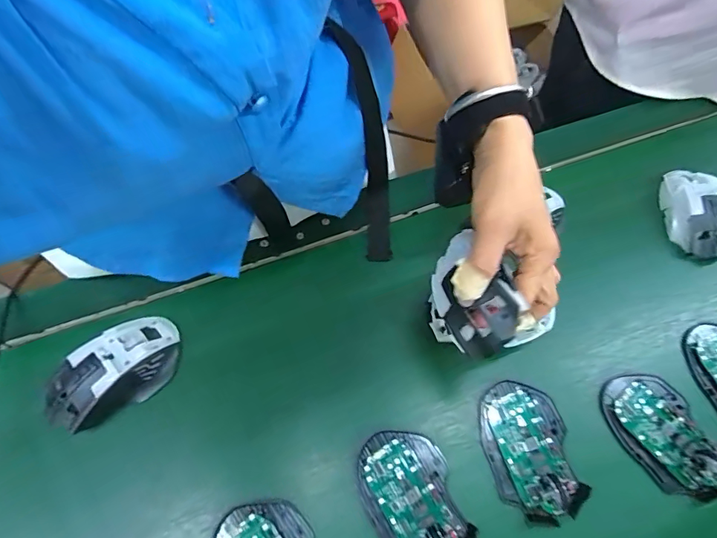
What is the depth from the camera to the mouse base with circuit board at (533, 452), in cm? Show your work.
Edge pixels: (500, 382), (559, 525)
Actual span across the view ≈ 13.2 cm
Apparent span = √((559 − 500)² + (525 − 382)²) = 155 px
Focal length ≈ 430 px
Depth = focal length × actual span ÷ apparent span = 430 × 13.2 ÷ 155 = 36.6 cm
